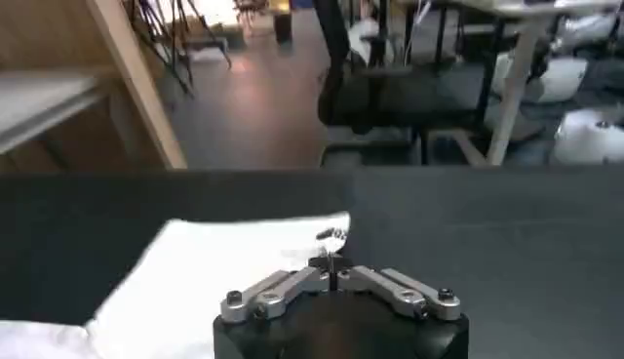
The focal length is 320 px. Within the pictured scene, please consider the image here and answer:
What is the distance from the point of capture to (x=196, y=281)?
27.2 centimetres

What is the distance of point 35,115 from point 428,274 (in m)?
0.913

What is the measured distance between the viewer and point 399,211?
1.077 ft

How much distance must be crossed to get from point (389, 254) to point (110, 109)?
102.2 centimetres

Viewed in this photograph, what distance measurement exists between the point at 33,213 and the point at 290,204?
0.320 metres

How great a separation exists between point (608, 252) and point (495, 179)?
0.122 m

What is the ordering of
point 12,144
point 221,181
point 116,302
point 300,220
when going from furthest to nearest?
1. point 12,144
2. point 221,181
3. point 300,220
4. point 116,302

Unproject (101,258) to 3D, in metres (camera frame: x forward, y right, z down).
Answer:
(0.309, -0.209, 0.073)

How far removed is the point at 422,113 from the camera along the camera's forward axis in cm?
134.9

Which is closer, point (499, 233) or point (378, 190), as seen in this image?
point (499, 233)

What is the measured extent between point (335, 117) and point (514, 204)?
1082mm

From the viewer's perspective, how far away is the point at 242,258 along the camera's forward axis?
0.948ft

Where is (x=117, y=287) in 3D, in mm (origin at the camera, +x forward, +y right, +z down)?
(277, -174, 91)

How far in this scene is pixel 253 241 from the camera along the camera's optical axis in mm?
306

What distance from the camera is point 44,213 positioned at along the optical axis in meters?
0.384

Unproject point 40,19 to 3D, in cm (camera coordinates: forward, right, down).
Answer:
(101.1, -88.1, -52.8)

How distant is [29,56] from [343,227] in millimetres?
1345

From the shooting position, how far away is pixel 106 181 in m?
0.434

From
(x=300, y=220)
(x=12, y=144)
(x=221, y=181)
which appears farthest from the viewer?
(x=12, y=144)

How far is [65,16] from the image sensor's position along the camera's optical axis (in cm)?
99.8

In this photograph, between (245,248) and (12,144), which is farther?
(12,144)

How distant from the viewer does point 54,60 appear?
1067 mm

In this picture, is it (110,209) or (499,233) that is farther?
(110,209)
